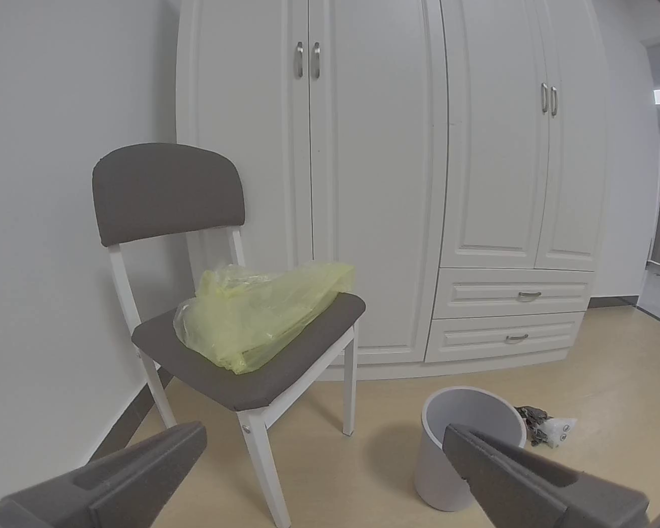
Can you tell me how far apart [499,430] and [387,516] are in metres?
0.327

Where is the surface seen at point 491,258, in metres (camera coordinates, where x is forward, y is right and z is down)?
(0.797, 0.540, -0.031)

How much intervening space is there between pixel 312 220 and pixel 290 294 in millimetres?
342

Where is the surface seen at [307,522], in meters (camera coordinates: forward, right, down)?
(0.408, -0.049, 0.569)

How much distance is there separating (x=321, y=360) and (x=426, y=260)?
0.511m

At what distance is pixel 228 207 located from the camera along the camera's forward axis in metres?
0.662

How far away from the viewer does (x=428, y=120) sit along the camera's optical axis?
0.688 meters

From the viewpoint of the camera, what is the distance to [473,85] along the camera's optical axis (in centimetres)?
65.9

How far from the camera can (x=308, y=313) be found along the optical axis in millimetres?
445

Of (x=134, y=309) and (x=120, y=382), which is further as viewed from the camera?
(x=120, y=382)

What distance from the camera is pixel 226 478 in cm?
50.7

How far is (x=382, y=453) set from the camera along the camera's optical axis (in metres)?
0.600

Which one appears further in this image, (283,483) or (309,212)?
(309,212)

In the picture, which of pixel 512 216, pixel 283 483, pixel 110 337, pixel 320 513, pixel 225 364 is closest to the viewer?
pixel 225 364

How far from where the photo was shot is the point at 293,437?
25.94 inches

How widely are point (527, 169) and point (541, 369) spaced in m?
0.844

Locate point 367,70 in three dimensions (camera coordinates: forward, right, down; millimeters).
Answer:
(650, 104, -546)

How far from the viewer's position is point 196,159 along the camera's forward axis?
22.28 inches

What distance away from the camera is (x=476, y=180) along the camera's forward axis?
734 millimetres

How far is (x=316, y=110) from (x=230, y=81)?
262 mm

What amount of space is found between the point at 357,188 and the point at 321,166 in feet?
0.383

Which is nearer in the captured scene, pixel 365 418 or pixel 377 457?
pixel 377 457

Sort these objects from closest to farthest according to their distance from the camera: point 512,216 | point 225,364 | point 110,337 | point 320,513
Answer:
point 225,364
point 320,513
point 110,337
point 512,216
